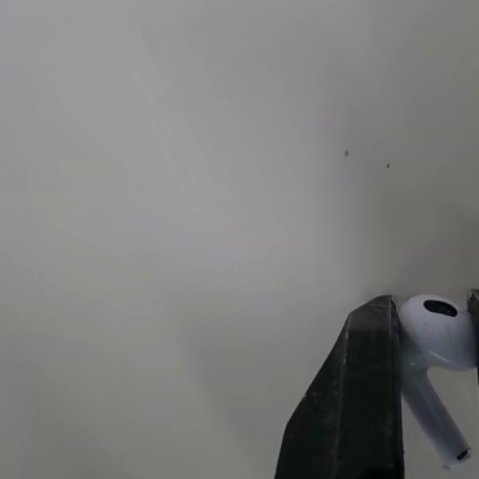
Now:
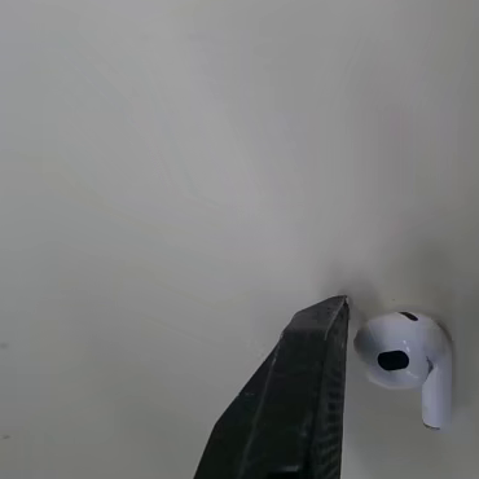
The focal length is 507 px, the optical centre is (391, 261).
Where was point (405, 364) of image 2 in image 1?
moved
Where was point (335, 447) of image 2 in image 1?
on the gripper
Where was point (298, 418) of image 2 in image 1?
on the gripper
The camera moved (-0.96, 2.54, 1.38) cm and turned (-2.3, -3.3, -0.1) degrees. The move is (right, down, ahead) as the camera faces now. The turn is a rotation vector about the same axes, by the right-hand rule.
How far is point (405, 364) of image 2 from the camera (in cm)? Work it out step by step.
Same point in image 1: it moved, so can't triangulate
Depth by eye: about 10.0 cm
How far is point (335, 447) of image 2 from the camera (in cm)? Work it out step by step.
Same point in image 1: it moves with the camera, so can't triangulate
Depth by eye: about 7.4 cm
